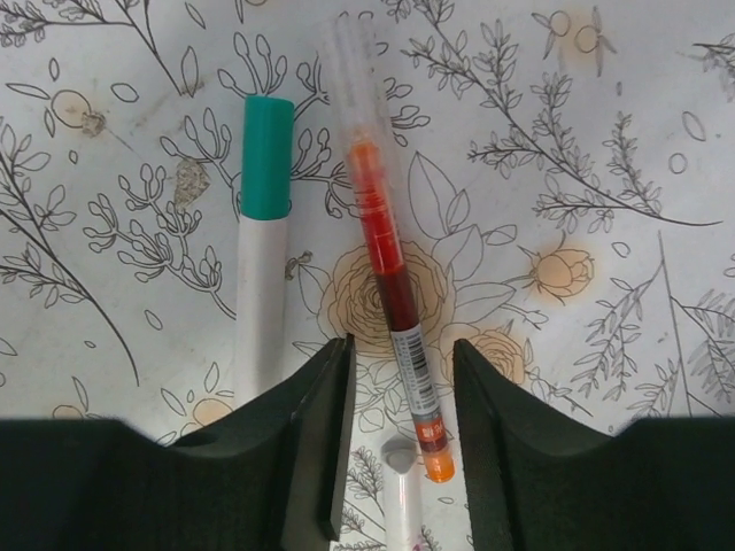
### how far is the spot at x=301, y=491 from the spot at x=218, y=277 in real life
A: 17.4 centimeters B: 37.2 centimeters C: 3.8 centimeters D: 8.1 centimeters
D

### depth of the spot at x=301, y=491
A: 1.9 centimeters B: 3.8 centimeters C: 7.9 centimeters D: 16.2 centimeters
C

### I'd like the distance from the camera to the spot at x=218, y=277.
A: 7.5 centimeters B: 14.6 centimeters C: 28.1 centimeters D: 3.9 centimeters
B

